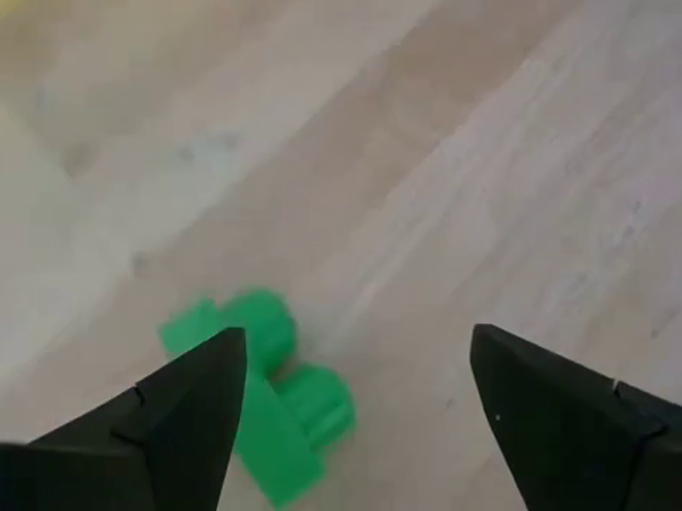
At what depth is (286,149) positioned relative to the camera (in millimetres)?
189

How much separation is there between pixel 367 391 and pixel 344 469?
27 mm

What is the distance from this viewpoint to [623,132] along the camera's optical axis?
218mm

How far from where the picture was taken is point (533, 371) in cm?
8.2

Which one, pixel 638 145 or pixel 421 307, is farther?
pixel 638 145

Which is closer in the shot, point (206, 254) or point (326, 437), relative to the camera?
point (326, 437)

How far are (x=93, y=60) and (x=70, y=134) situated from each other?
0.036m

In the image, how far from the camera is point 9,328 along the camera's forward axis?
15.2cm

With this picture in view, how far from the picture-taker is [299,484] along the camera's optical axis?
0.137 m

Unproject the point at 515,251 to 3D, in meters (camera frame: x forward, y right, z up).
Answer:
(0.192, 0.071, 0.001)

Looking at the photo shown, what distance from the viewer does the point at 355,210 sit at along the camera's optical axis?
186 millimetres

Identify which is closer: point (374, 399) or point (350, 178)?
point (374, 399)

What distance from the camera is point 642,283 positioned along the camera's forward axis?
0.196 meters

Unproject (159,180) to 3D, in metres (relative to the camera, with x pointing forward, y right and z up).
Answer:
(0.177, -0.071, 0.029)

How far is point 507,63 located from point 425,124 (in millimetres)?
56

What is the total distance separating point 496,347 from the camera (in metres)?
0.095

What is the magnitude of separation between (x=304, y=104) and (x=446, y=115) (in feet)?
0.206
